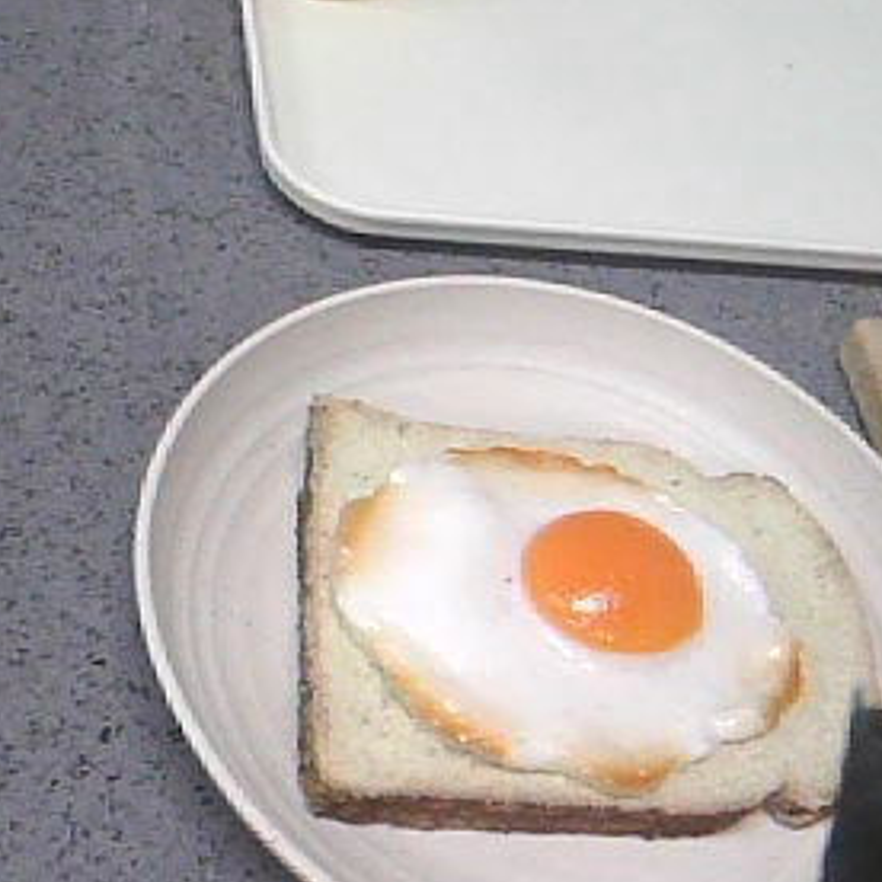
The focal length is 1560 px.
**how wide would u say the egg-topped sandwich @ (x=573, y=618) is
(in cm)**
13.4 centimetres

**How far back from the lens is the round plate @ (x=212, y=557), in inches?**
14.0 inches

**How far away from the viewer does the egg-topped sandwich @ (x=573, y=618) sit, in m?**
0.343 metres

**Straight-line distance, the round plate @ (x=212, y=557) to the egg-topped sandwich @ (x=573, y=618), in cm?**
8.3 centimetres

